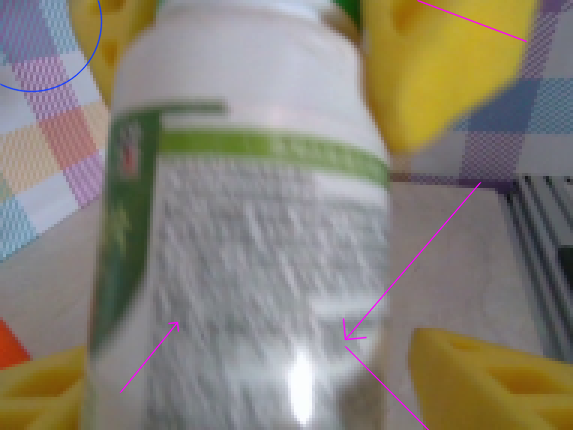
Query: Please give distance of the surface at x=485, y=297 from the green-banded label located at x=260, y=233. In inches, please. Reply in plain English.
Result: About 16.6 inches, straight-line.
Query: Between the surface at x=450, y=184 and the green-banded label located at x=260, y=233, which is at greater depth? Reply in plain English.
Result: It would be the surface at x=450, y=184.
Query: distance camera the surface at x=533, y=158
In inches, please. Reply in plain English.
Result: About 23.2 inches from the camera.
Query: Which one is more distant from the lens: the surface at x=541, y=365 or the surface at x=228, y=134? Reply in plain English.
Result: I'd go with the surface at x=541, y=365.
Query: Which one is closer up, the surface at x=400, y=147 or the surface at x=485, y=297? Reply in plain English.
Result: I'd say the surface at x=400, y=147.
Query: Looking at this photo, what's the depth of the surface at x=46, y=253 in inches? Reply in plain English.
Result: It's about 21.3 inches away.
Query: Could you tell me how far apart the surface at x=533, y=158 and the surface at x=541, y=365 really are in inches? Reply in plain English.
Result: About 25.7 inches.
